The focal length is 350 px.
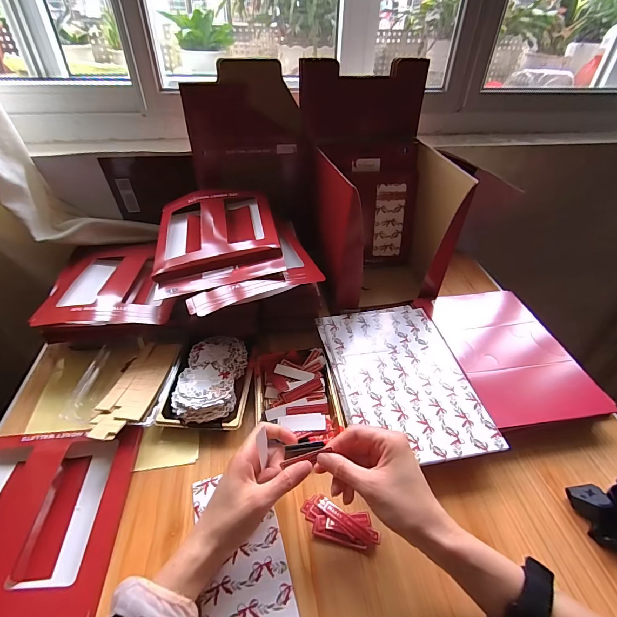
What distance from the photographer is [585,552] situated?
0.370m

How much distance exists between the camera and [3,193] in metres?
0.575

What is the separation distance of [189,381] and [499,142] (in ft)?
2.611

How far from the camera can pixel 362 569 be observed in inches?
14.04

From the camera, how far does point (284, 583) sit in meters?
0.338

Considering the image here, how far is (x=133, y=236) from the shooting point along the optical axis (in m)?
0.707

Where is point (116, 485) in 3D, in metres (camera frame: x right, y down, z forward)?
(-0.218, 0.202, 0.402)

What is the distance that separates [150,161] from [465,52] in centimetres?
68.6

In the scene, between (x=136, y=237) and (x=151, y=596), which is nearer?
(x=151, y=596)

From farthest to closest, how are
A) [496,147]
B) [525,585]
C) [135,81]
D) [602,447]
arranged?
[496,147]
[135,81]
[602,447]
[525,585]

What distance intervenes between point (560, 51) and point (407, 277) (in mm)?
1053

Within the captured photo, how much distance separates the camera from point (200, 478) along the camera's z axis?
42.3 centimetres

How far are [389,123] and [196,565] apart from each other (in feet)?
2.361

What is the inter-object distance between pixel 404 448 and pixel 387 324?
10.62 inches

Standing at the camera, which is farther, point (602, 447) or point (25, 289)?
point (25, 289)

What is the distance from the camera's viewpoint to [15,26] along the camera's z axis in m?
0.610

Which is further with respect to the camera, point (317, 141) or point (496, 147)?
point (496, 147)

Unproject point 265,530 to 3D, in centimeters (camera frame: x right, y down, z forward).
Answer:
(-4.5, 23.6, 37.3)

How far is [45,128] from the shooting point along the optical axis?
2.247 ft

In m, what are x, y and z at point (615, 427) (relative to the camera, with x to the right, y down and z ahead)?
(0.422, 0.163, 0.485)

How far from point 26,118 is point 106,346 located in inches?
18.89

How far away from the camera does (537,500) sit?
1.343 feet

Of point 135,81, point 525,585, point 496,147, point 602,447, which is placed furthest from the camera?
point 496,147
